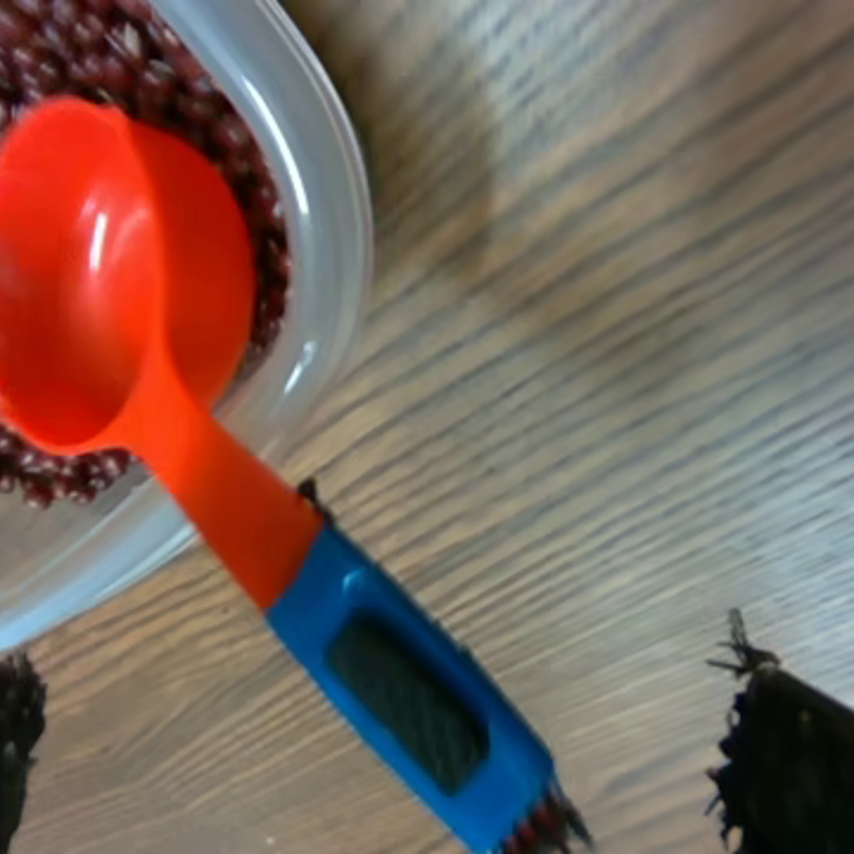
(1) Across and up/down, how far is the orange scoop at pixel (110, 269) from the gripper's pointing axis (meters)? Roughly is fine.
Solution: Left: 0.06 m and up: 0.03 m
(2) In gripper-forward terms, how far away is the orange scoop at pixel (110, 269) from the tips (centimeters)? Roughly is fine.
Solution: ~9 cm
